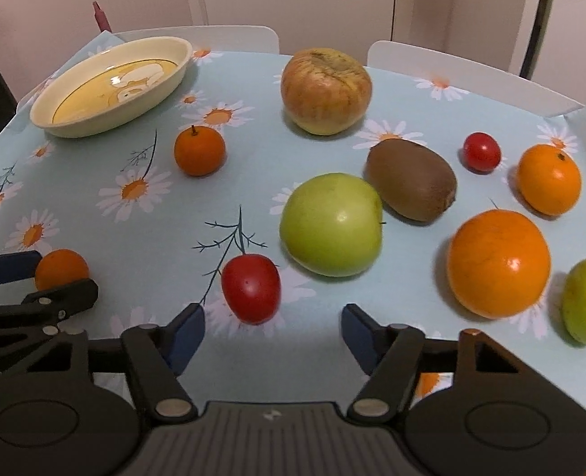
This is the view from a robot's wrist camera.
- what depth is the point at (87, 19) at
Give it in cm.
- 70.7cm.
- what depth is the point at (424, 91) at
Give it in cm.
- 30.4cm.
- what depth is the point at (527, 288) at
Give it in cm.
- 13.5cm.
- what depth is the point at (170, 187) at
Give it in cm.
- 23.4cm.
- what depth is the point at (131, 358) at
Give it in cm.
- 7.3cm.
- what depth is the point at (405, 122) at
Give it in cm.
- 27.4cm.
